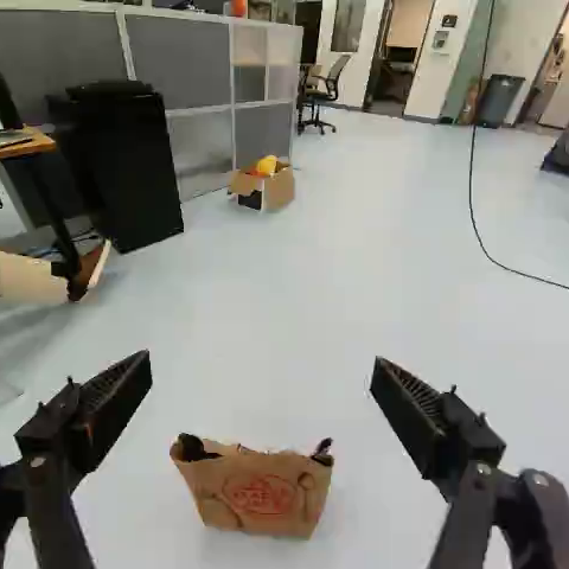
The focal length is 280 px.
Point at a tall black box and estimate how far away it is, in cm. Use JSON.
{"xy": [114, 172], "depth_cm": 135.8}
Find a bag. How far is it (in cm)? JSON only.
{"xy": [256, 504], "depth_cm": 68.0}
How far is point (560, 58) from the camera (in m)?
5.342
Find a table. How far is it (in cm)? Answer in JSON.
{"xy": [31, 145], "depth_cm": 86.1}
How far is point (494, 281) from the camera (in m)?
1.690
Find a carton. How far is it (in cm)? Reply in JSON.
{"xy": [276, 191], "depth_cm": 219.6}
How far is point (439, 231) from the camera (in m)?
2.152
